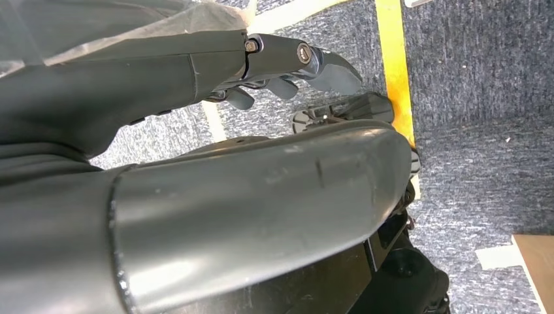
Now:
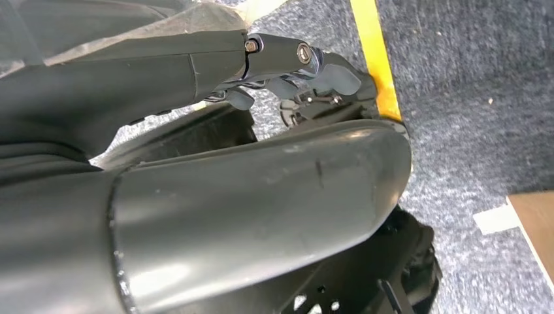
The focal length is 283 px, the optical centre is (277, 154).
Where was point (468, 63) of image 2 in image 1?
[490, 100]
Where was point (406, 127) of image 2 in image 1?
[419, 155]
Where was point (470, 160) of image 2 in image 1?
[479, 195]
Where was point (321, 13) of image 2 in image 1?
[346, 31]
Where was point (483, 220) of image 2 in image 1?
[485, 256]
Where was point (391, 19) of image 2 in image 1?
[417, 47]
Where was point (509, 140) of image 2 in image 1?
[522, 180]
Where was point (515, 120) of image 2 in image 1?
[530, 162]
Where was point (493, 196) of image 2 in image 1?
[498, 233]
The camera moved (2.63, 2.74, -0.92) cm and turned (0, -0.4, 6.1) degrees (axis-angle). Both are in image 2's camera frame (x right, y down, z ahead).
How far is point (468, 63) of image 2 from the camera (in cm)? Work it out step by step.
Match in image 1: (490, 100)
Lens distortion: small
Corrected for the turn = (490, 100) rotated by (0, 0.4, -6.1) degrees = (486, 77)
Shift in x = 486 − 468 = 18 px
Pixels from centre = 486 − 277 = 209 px
Depth = (focal length × move right − pixels from centre × move ahead) ÷ shift = (283 × 2.63 − 209 × (-0.92)) ÷ 18 = (744.29 − (-192.28)) ÷ 18 = 936.57 ÷ 18 = 52.0 cm
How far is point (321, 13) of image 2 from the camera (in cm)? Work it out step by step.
Match in image 1: (346, 31)
Lens distortion: small
Corrected for the turn = (346, 31) rotated by (0, 0.4, -6.1) degrees = (335, 24)
Shift in x = 335 − 321 = 14 px
Pixels from centre = 335 − 277 = 58 px
Depth = (focal length × move right − pixels from centre × move ahead) ÷ shift = (283 × 2.63 − 58 × (-0.92)) ÷ 14 = (744.29 − (-53.36)) ÷ 14 = 797.65 ÷ 14 = 57.0 cm
